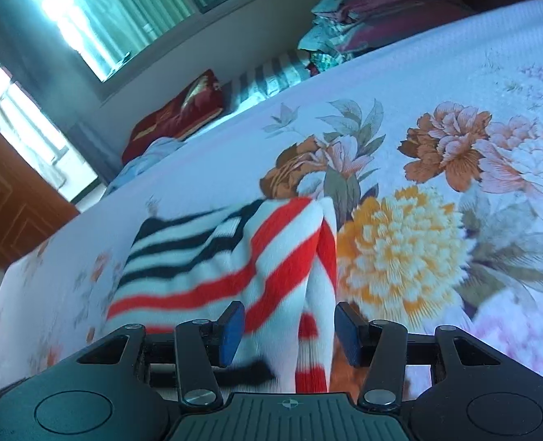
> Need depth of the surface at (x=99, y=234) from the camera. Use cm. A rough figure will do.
~52cm
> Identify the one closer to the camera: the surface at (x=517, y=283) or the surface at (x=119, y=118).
the surface at (x=517, y=283)
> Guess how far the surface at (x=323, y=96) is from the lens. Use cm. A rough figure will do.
~40cm
